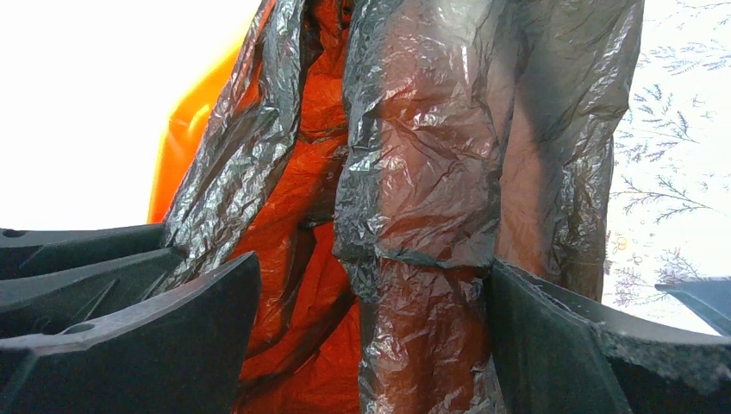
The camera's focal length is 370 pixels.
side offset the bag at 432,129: Right: 0.02 m
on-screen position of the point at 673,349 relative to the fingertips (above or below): Below
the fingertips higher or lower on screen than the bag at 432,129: Lower
